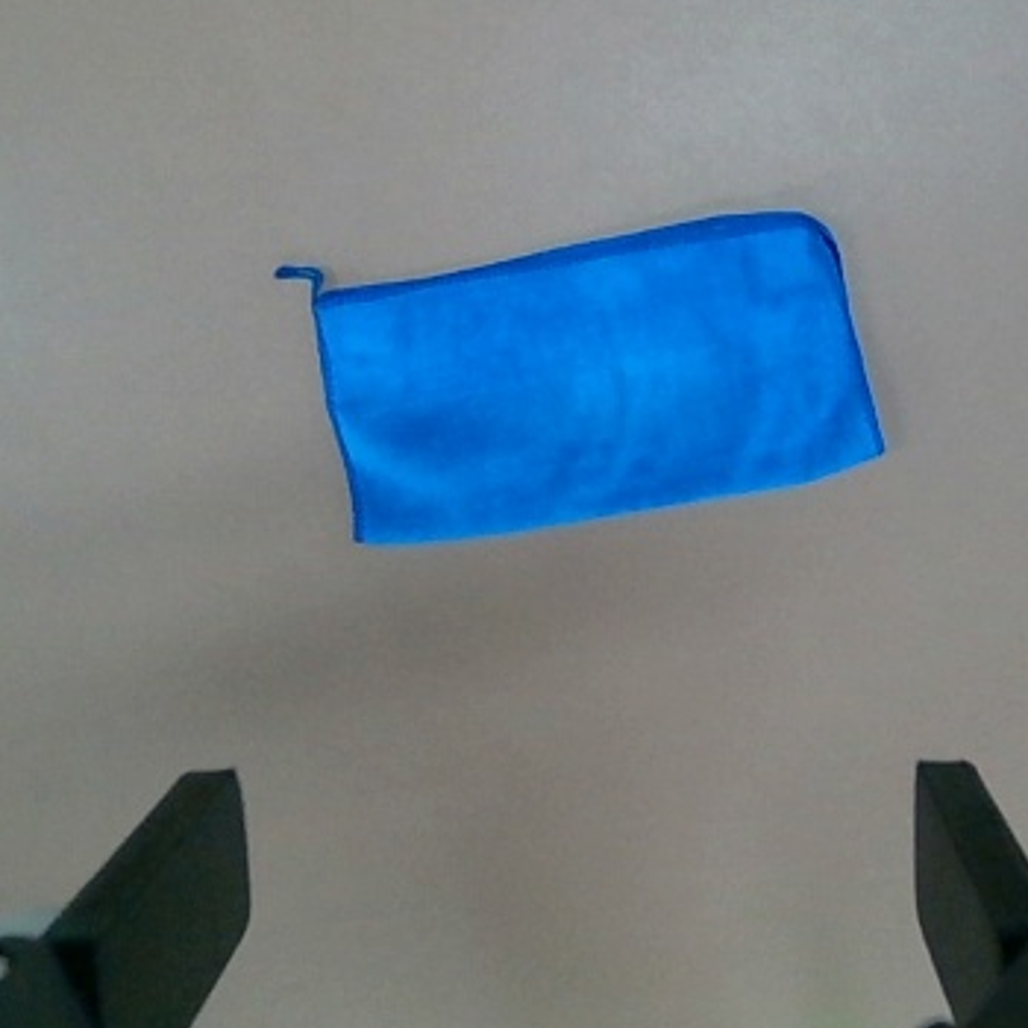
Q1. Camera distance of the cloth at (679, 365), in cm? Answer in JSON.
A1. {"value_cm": 62.7}

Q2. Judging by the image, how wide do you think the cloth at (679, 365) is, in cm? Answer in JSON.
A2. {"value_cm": 14.9}

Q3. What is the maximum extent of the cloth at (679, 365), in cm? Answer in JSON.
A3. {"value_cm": 29.6}

